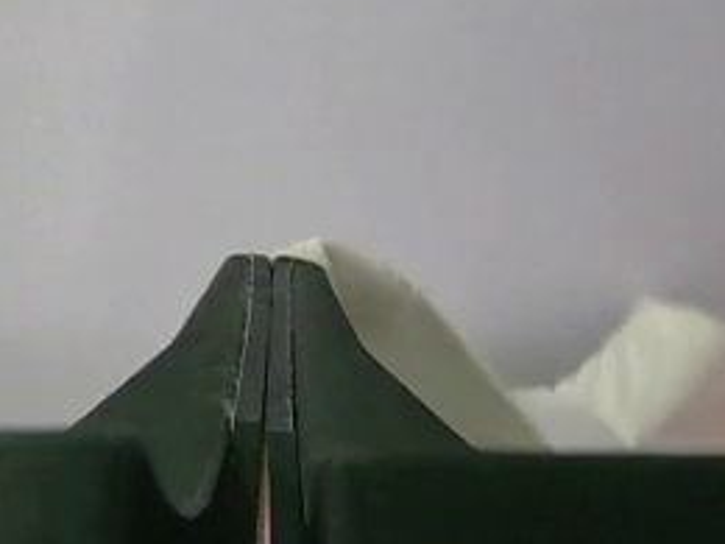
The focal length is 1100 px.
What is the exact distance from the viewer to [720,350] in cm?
76.2

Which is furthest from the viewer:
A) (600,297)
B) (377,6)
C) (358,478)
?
(600,297)

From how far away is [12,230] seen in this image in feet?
2.21

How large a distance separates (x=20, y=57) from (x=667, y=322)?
0.45 meters

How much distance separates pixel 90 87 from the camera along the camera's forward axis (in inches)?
24.74

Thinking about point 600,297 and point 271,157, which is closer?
point 271,157

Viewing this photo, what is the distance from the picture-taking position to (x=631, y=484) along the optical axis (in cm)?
3.6

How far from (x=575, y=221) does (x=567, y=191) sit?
24 mm

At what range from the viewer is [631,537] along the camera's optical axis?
0.115ft

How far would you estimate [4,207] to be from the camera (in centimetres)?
66.4

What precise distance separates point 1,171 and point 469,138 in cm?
28.7

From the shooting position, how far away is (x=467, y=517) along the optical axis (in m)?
0.04

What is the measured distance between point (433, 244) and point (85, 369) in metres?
0.25

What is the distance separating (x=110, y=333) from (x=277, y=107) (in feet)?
0.64

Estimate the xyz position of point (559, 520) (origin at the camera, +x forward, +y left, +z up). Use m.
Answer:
(0.035, -0.006, -0.008)

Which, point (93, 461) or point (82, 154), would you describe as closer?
point (93, 461)

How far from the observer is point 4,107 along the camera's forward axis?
628 millimetres

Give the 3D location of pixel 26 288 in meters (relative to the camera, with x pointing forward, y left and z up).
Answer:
(0.697, 0.217, -0.011)

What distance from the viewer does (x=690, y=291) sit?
2.479ft

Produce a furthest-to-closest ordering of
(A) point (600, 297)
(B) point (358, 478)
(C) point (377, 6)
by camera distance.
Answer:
1. (A) point (600, 297)
2. (C) point (377, 6)
3. (B) point (358, 478)

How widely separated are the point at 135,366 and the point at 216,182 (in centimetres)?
15.1

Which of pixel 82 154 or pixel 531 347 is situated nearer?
pixel 82 154

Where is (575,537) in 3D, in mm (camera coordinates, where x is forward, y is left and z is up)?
(35, -6, -8)
